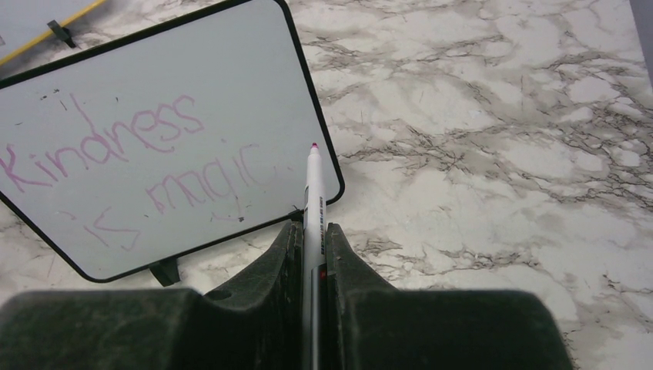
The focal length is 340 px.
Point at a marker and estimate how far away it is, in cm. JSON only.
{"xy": [316, 196], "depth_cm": 15.5}
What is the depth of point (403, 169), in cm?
40.0
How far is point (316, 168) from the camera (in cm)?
17.2
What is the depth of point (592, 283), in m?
0.334
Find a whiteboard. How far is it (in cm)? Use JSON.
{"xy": [162, 127], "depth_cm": 29.3}
